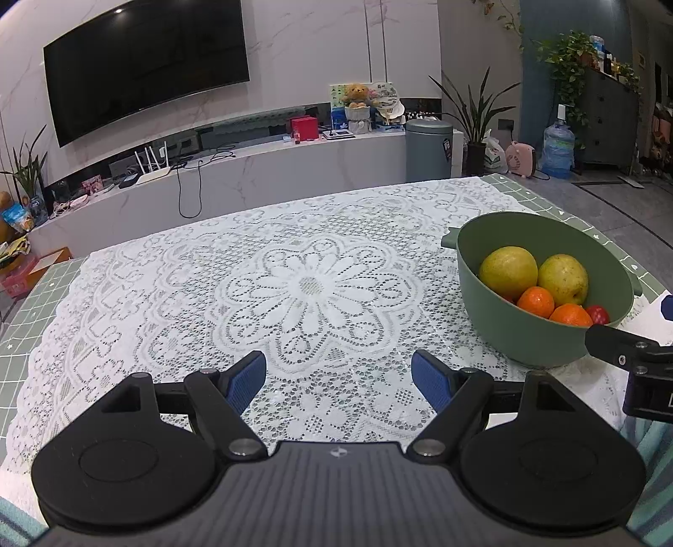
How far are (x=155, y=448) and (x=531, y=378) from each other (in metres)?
0.106

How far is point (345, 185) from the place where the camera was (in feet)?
5.488

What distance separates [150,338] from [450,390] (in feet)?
1.131

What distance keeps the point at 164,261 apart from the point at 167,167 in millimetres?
1341

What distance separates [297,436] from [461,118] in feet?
6.941

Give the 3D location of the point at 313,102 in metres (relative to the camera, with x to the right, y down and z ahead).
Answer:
(-0.137, -1.032, 1.608)

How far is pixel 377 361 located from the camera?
0.923 feet

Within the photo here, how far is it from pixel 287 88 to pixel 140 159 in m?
0.937

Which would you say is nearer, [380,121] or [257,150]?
[257,150]

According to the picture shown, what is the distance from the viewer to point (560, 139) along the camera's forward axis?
171.2 centimetres

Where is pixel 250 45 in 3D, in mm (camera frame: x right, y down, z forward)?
(-472, -1281, 1308)

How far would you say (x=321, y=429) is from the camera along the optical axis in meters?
0.230

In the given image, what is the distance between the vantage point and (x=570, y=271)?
0.267 metres

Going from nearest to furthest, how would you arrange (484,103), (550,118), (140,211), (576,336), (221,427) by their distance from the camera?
(221,427)
(576,336)
(140,211)
(484,103)
(550,118)

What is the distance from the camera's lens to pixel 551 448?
0.162 ft

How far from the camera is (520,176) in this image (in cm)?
186.7

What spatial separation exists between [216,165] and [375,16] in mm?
1291

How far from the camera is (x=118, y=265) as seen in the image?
0.476 m

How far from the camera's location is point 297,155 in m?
1.515

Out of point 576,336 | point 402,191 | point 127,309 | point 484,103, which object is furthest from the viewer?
point 484,103

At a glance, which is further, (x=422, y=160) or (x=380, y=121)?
(x=380, y=121)

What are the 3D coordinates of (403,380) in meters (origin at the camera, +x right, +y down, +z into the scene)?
(0.057, 0.087, 0.262)

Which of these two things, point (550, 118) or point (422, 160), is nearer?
point (422, 160)
